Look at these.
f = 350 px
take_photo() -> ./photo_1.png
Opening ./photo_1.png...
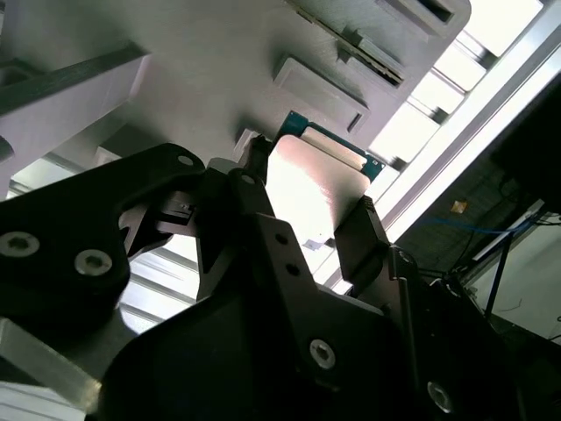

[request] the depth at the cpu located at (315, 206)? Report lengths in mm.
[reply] 149 millimeters
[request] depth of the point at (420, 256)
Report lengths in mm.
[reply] 1314 millimeters
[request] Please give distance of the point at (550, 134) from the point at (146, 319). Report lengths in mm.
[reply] 1120 millimeters
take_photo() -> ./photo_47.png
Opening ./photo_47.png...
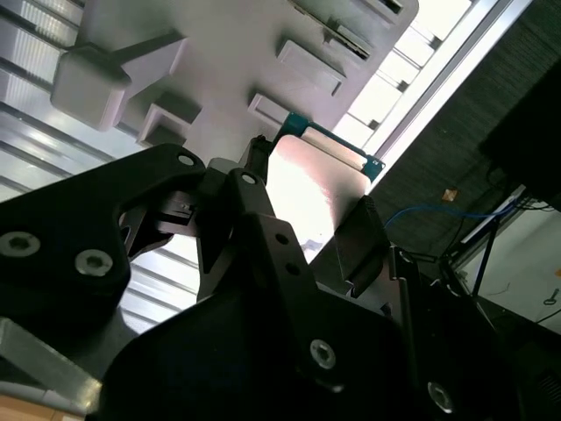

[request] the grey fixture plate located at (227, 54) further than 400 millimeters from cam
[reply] nope
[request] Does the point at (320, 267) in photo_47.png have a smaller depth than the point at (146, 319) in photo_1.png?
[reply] nope
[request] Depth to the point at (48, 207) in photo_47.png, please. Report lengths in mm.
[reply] 70 millimeters
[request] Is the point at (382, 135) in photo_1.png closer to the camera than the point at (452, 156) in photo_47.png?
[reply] yep
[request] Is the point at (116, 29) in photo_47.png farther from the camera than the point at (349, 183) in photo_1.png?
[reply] yep
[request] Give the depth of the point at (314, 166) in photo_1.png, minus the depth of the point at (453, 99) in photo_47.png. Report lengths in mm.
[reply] -939 millimeters
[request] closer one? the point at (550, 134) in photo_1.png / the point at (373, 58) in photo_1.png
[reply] the point at (373, 58) in photo_1.png
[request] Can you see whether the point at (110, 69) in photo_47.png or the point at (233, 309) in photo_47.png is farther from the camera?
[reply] the point at (110, 69) in photo_47.png
